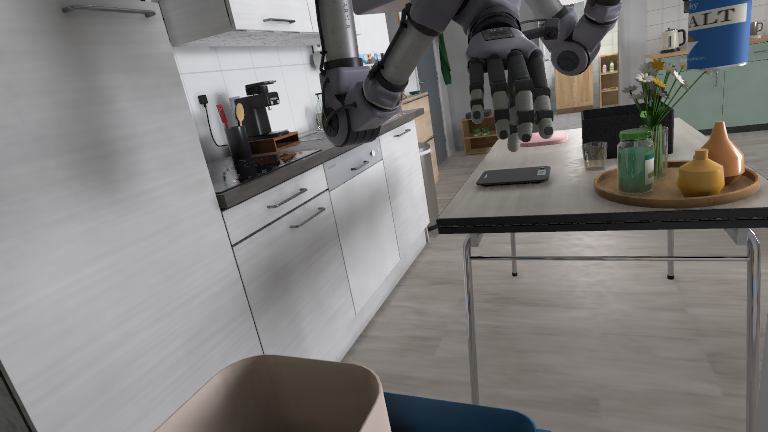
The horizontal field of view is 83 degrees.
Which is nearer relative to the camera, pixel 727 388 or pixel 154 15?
pixel 154 15

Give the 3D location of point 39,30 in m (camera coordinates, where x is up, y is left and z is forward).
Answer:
(0.360, 0.669, 0.849)

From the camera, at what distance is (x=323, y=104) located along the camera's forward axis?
0.782 meters

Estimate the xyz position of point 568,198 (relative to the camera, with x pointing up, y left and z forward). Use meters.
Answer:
(0.046, -0.490, 1.160)

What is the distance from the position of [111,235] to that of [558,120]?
7205 mm

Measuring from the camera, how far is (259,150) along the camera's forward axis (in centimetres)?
202.3

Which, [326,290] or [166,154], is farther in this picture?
[326,290]

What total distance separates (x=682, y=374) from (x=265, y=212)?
1.536 m

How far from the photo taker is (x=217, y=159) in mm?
2072

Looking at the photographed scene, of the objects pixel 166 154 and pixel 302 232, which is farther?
pixel 302 232

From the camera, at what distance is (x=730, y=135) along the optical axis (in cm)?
439.5

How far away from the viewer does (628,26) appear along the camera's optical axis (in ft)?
16.036

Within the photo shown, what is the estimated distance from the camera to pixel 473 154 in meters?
5.673

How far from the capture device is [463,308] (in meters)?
2.169

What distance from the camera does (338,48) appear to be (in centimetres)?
76.0

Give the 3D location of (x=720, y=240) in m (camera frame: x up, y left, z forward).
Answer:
(-0.133, -1.829, 2.376)

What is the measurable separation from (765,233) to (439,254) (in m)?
1.776

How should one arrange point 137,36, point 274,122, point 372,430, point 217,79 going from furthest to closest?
point 274,122, point 217,79, point 137,36, point 372,430

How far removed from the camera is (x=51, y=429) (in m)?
0.843

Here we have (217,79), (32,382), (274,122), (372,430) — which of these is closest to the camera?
(372,430)

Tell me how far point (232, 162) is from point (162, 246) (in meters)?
0.829

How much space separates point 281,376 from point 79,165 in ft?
2.215

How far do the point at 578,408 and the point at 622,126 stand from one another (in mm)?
939
